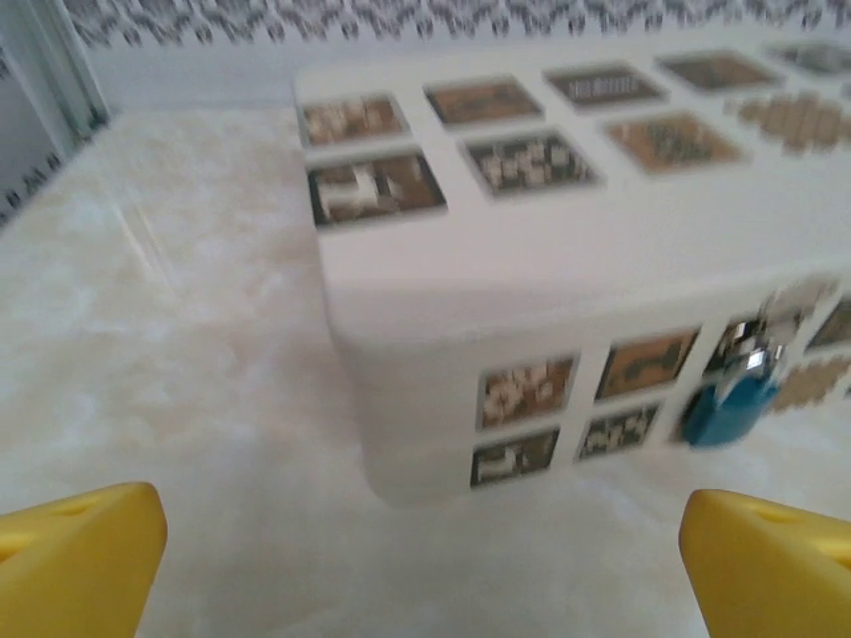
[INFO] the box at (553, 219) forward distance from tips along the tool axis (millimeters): 77
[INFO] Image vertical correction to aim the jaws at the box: up
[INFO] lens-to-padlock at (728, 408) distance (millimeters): 166
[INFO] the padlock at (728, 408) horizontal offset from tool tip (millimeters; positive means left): -98
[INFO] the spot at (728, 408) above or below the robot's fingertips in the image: above
